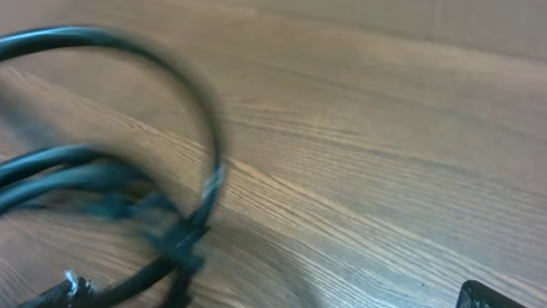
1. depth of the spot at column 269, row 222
Approximately 0.474 meters
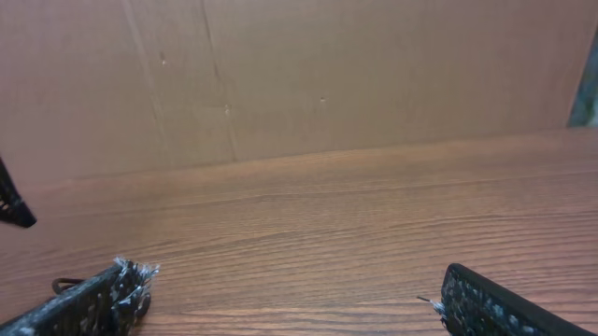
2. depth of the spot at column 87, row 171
Approximately 0.683 meters
